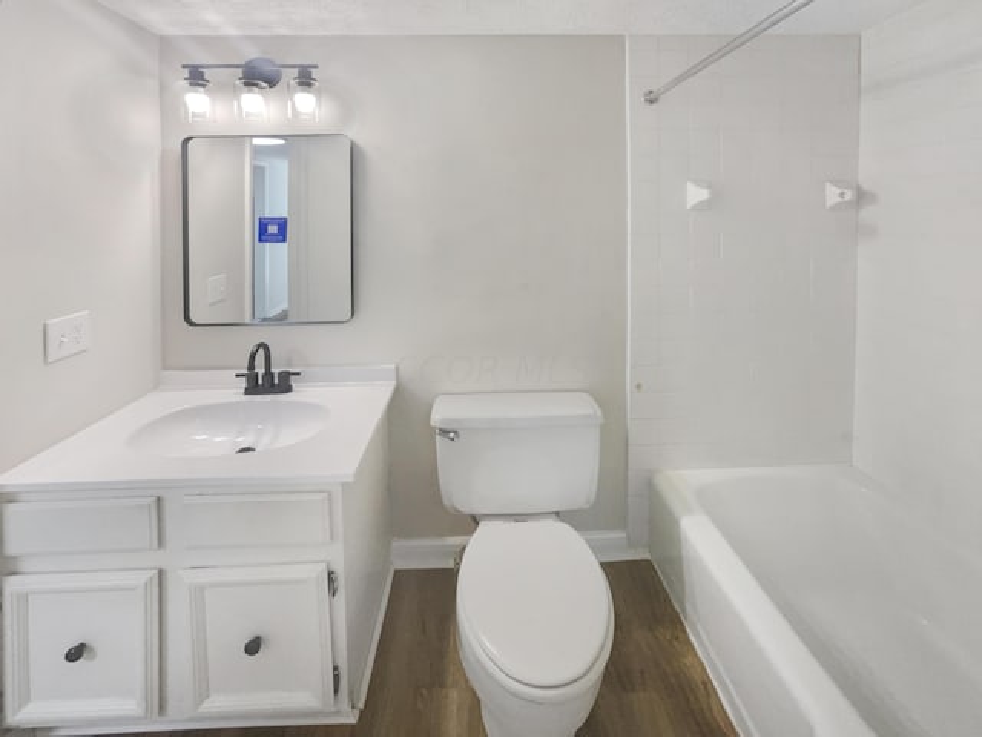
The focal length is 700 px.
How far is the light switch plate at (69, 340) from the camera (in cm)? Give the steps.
Endpoints: (88, 311), (46, 364)
Real size ≈ 18.0 cm
Size in the image = √((88 - 46)² + (364 - 311)²) = 68 px
Depth = focal length × real size / size in the image = 700 × 18.0 / 68 = 185.3 cm
